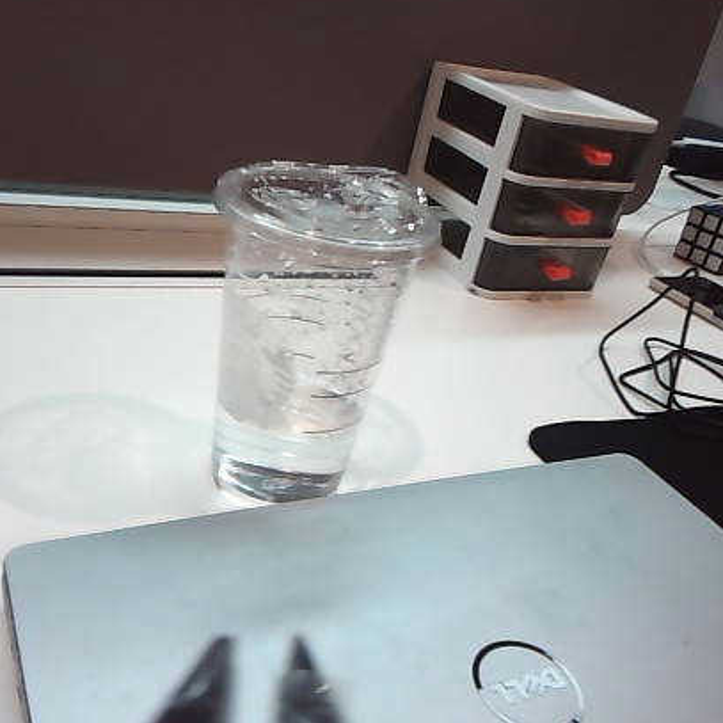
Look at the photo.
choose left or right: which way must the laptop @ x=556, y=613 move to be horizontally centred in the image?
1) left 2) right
1

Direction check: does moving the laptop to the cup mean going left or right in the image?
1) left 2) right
1

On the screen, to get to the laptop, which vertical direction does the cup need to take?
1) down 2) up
1

